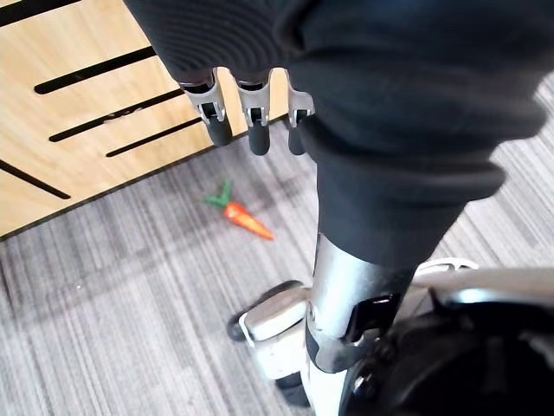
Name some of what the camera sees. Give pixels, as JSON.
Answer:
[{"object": "dropped carrot", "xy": [248, 223]}]

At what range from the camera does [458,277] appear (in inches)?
3.90

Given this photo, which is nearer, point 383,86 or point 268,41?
point 383,86

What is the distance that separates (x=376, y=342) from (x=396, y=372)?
0.01m

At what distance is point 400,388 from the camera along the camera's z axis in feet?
0.32

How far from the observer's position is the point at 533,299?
3.12 inches

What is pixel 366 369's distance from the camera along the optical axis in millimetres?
107

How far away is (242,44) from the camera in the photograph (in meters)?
0.07

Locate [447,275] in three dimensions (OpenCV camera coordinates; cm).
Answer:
(6.4, 2.3, 10.4)

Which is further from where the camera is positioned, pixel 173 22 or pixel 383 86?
pixel 173 22

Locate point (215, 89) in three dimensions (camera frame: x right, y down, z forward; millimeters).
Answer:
(-35, -63, 130)

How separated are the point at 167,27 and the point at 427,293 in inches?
4.81

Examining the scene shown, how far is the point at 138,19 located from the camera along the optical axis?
7.2cm

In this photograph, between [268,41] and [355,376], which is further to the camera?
[355,376]

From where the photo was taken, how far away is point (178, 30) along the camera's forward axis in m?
0.07

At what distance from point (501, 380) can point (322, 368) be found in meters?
0.06

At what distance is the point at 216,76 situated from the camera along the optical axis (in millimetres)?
123
